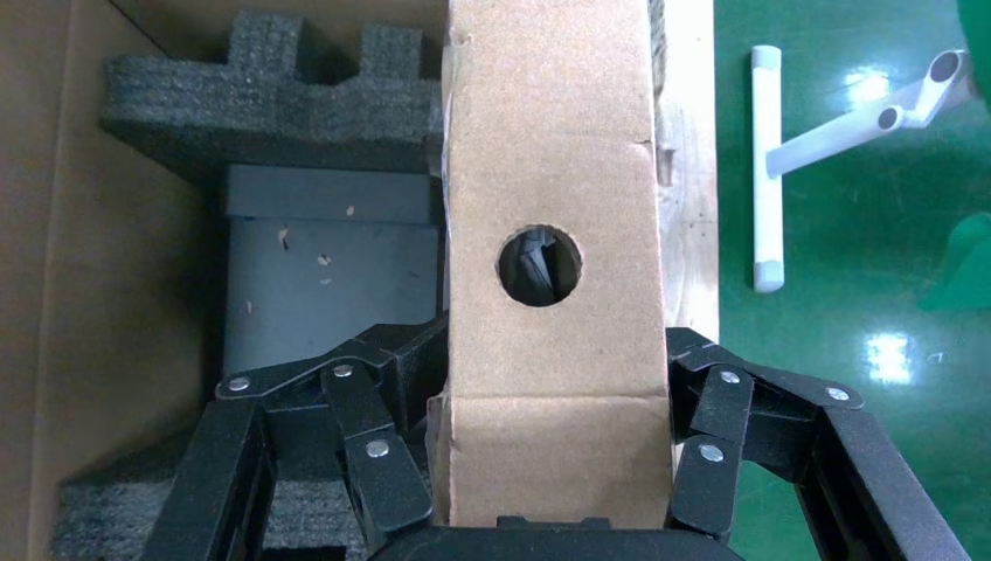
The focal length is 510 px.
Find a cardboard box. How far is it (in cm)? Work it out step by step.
Location: (552, 423)
Endpoints: (450, 263), (658, 263)
Span in the image = 658 - 450 = 208 px
True span ~ 4.7 cm
Distance from the camera = focal length * true span / span in the image = 510 * 4.7 / 208 = 11.5 cm
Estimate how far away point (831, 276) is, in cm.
116.3
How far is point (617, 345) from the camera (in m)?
0.114
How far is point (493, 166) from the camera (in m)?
0.116
